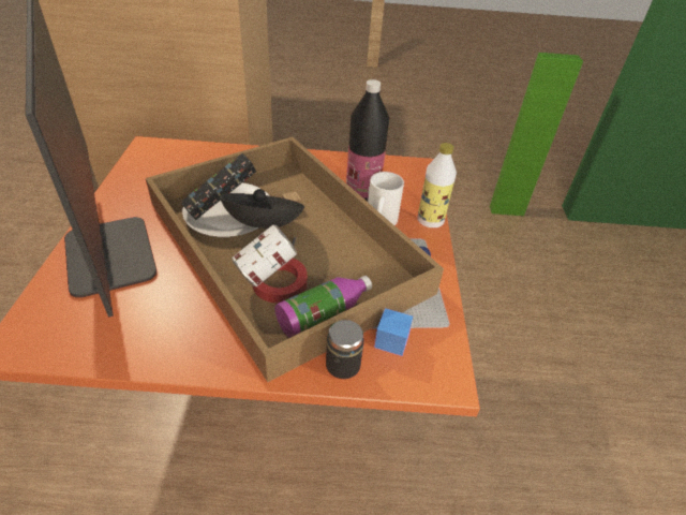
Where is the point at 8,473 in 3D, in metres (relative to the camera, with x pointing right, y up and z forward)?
(-0.935, -0.603, 1.373)

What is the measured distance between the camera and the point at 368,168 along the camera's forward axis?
115.2 centimetres

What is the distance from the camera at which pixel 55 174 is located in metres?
0.62

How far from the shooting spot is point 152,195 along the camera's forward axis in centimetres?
115.4

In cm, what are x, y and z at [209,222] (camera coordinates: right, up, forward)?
(-31.3, 8.2, 115.6)

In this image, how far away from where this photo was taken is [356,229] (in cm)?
117.5

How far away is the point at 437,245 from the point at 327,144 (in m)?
1.77

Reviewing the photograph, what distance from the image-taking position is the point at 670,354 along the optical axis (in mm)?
1812

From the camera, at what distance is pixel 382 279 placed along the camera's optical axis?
1.05 metres

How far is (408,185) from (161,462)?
105.9 centimetres

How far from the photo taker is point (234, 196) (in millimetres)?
1135

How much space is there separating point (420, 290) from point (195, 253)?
45.4cm

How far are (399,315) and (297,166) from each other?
60.7 centimetres

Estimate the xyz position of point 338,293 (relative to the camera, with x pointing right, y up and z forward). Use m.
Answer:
(-0.009, -0.068, 0.928)

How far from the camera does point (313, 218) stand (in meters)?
1.20

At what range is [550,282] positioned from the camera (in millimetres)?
2058

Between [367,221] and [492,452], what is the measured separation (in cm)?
86.0

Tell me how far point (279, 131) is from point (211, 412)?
5.906 ft
